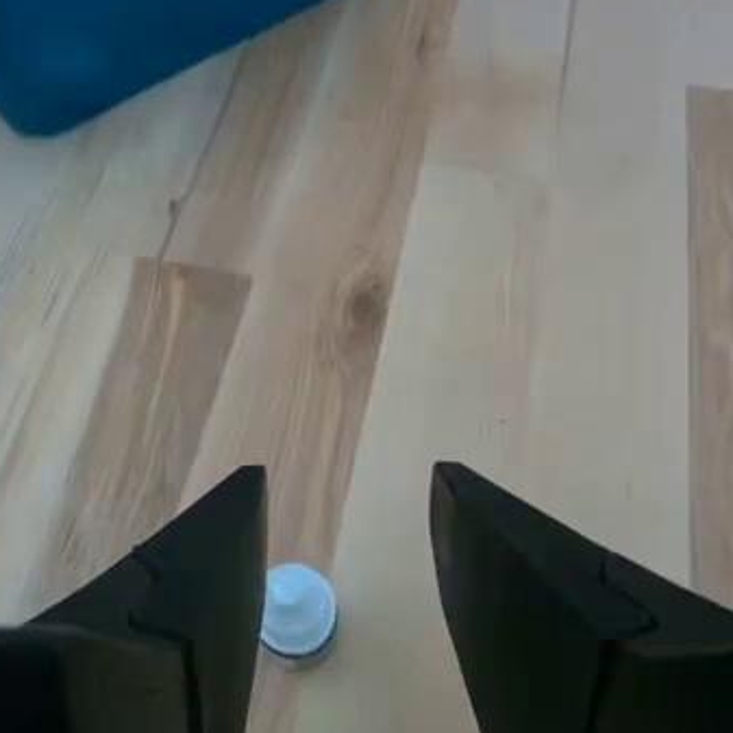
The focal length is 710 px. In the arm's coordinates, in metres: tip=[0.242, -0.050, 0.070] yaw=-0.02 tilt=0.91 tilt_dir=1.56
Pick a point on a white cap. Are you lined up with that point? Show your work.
White cap: at (296, 616)
Going straight down, the gripper lands at: (335, 619)
Offset right in the picture: about -0.010 m
Offset up in the picture: about -0.005 m
Picture right, in the arm's axes = (cos(yaw), sin(yaw)) = (cos(-0.02), sin(-0.02)) = (1.000, -0.020)
Picture up, in the arm's axes = (-sin(yaw), cos(yaw)) = (0.020, 1.000)
Move = offset right * picture right + offset up * picture up = -0.010 * (1.000, -0.020) + (-0.005) * (0.020, 1.000) = (-0.010, -0.005) m
Goal = tip + move = (0.242, -0.050) + (-0.010, -0.005) = (0.232, -0.055) m
Length of the move = sqrt((-0.010)^2 + (-0.005)^2) = 0.011 m
Lined up (within 0.02 m)? 0.011 < 0.02, so yes
